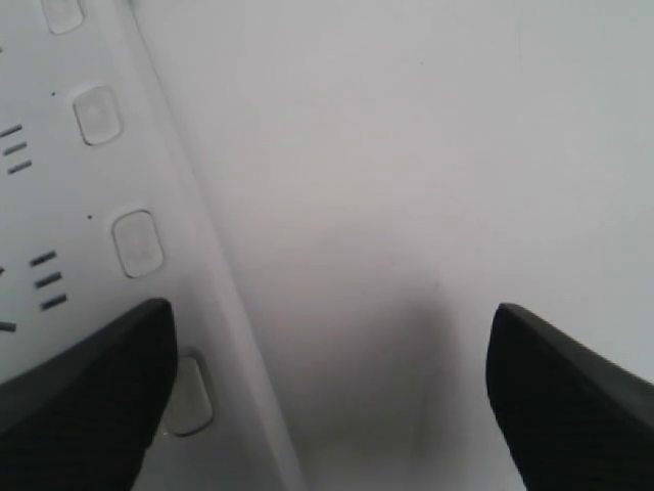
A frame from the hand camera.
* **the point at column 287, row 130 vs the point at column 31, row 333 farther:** point at column 287, row 130
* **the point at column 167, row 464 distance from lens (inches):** 4.8
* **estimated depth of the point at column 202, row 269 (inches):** 5.3
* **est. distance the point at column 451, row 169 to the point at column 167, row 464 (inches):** 4.5
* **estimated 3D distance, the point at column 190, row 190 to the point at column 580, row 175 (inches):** 4.6
